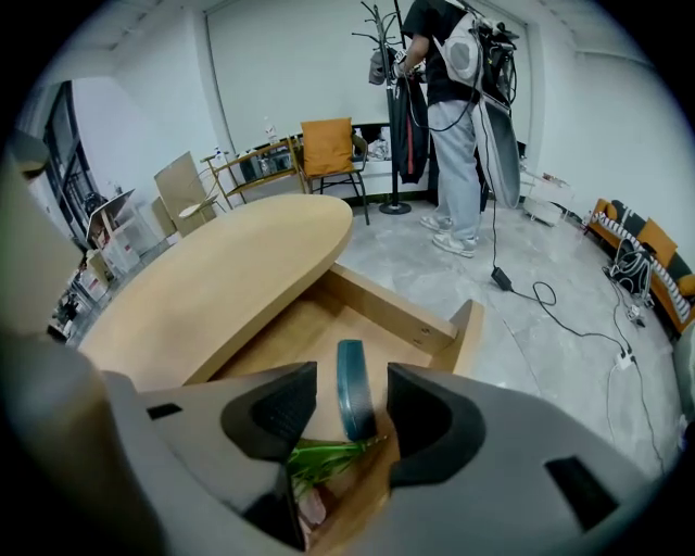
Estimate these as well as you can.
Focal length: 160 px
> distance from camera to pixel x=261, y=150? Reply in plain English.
Depth: 83.8 cm.
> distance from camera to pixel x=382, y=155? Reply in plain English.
Depth: 129.6 cm.
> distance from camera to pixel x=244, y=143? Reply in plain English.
Depth: 111.2 cm.
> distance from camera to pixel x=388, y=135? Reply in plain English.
Depth: 119.1 cm.
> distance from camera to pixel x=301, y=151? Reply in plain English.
Depth: 105.4 cm.
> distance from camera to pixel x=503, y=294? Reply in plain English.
Depth: 59.8 cm.
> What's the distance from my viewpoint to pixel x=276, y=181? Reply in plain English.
Estimated at 129.6 cm.
